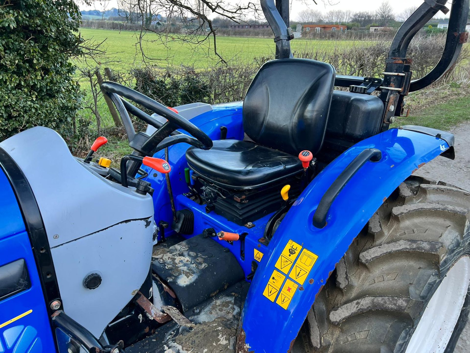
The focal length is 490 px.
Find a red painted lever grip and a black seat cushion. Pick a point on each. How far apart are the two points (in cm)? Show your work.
Red painted lever grip: pixel (157, 164), depth ≈ 148.1 cm
Black seat cushion: pixel (242, 164), depth ≈ 193.8 cm
Difference in the image plane ≈ 26.6 cm
Depth difference = 193.8 - 148.1 = 45.7 cm
Total distance = √(difference in the image plane² + depth difference²) = √(26.6² + 45.7²) = 52.9 cm
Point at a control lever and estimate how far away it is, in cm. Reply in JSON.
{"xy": [145, 161], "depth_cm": 148.9}
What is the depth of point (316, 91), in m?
2.013
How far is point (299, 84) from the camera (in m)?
2.097
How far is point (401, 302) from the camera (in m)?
1.452
